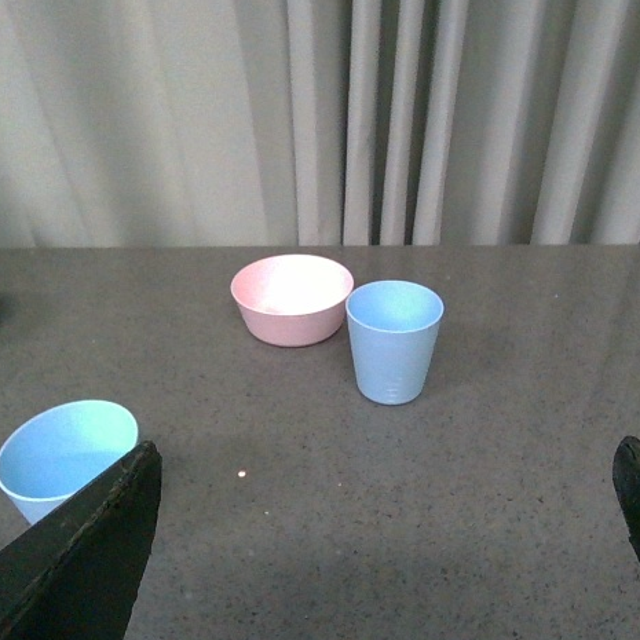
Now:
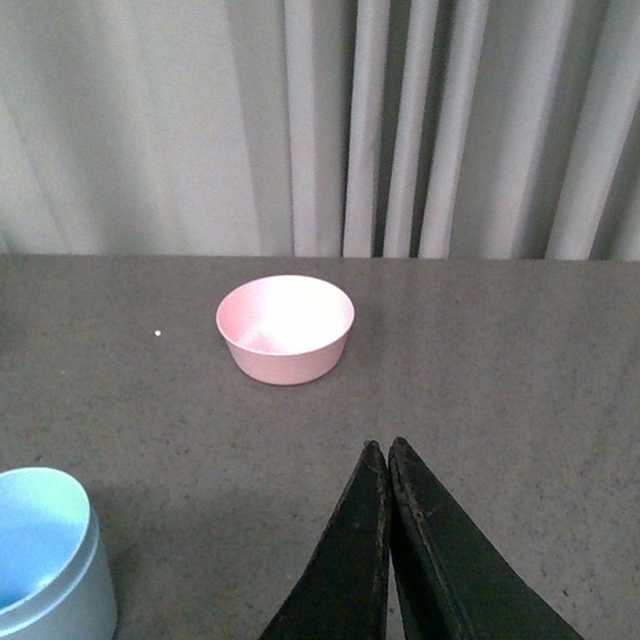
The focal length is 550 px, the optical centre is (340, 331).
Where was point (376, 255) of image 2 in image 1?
[373, 243]
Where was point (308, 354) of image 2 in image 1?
[315, 315]
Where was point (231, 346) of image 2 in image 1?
[245, 311]
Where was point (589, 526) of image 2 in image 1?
[563, 450]
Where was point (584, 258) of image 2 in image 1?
[564, 242]
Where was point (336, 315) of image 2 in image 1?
[338, 286]
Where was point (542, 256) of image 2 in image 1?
[527, 242]
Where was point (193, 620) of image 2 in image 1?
[218, 523]
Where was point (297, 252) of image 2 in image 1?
[301, 241]
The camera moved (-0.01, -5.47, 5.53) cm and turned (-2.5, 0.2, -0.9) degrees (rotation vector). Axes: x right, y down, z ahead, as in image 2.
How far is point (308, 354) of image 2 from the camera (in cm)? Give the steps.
Same point in image 1: (315, 315)
Lens distortion: small
Without the rotation = (315, 315) rotated by (2.5, -0.2, 0.9) degrees = (313, 291)
Shift in y = 291 - 354 = -63 px
Pixels from centre = 291 - 331 = -40 px
Depth = (focal length * move down - pixels from centre * move ahead) / shift = (550 * (-5.47) - (-40) * 5.53) / (-63) = (-3008.5 - (-221.2)) / (-63) = -2787.3 / (-63) = 44.2 cm
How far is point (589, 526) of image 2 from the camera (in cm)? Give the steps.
Same point in image 1: (563, 450)
Lens distortion: small
Without the rotation = (563, 450) rotated by (2.5, -0.2, 0.9) degrees = (557, 428)
Shift in y = 428 - 526 = -98 px
Pixels from centre = 428 - 331 = 97 px
Depth = (focal length * move down - pixels from centre * move ahead) / shift = (550 * (-5.47) - 97 * 5.53) / (-98) = (-3008.5 - 536.41) / (-98) = -3544.91 / (-98) = 36.2 cm
